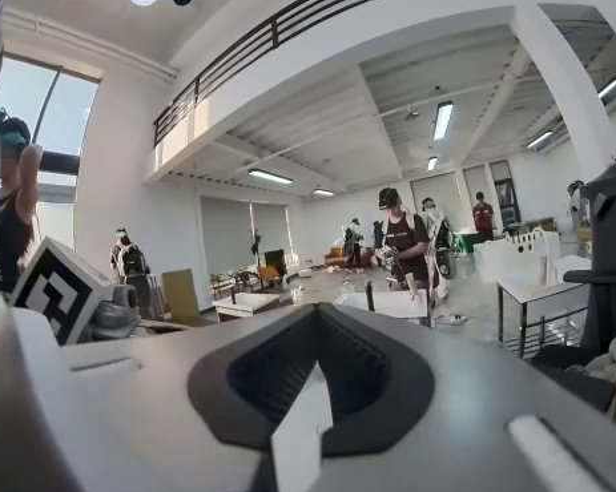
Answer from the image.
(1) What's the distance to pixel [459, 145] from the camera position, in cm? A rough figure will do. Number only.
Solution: 367
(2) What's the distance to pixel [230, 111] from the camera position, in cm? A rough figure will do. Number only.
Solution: 164
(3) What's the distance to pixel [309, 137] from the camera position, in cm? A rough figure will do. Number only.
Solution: 288
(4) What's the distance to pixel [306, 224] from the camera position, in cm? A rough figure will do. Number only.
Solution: 590
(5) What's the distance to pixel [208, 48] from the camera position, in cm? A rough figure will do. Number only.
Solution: 232
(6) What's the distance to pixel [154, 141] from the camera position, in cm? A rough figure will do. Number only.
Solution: 306
